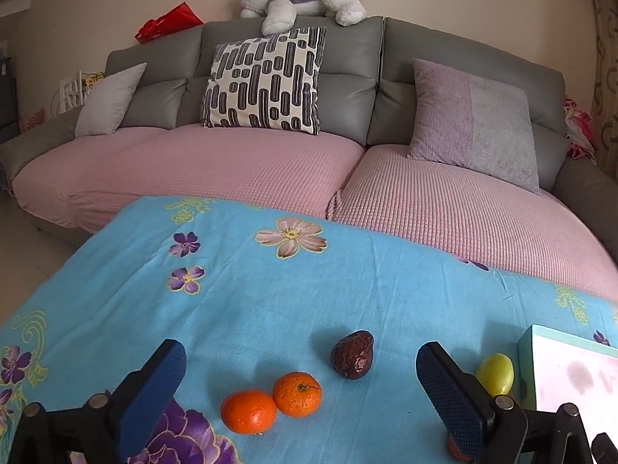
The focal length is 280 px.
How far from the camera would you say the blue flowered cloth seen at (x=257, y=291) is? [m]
Depth: 0.278 metres.
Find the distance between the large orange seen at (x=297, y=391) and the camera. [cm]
Depth: 18.0 centimetres.
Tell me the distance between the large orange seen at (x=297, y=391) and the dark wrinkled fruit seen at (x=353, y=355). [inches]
About 2.0 inches.
